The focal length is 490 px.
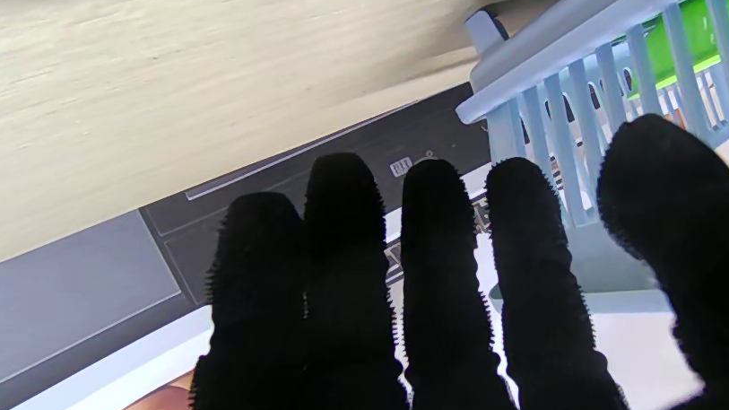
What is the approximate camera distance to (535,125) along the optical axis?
27.2 centimetres

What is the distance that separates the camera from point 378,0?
25.0 cm

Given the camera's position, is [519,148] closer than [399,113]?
Yes

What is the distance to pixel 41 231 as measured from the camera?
42.4cm

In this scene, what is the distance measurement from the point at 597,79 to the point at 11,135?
27.5 centimetres

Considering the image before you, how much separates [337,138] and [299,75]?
0.239m

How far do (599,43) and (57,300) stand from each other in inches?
19.85

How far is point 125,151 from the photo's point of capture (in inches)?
12.53

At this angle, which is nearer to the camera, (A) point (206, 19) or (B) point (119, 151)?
(A) point (206, 19)

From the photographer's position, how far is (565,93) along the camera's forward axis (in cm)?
25.2

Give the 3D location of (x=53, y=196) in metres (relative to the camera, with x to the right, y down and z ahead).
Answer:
(-0.198, -0.006, 0.347)

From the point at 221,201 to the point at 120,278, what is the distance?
4.60 inches

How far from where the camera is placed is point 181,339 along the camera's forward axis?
0.513m

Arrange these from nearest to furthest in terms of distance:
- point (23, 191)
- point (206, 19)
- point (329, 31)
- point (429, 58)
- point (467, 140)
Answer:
point (206, 19)
point (329, 31)
point (23, 191)
point (429, 58)
point (467, 140)

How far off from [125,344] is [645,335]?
620 mm

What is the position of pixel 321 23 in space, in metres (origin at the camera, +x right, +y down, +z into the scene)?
(-0.020, -0.091, 0.251)

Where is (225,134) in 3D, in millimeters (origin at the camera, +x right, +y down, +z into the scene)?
(-97, -51, 372)

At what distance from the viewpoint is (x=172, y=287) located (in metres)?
0.520

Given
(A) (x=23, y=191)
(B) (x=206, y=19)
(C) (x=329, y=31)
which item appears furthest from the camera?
(A) (x=23, y=191)

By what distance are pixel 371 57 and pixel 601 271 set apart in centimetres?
20.6

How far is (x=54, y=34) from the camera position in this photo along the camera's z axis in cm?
17.8

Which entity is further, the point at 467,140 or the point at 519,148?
the point at 467,140

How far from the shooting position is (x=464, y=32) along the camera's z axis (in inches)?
14.62
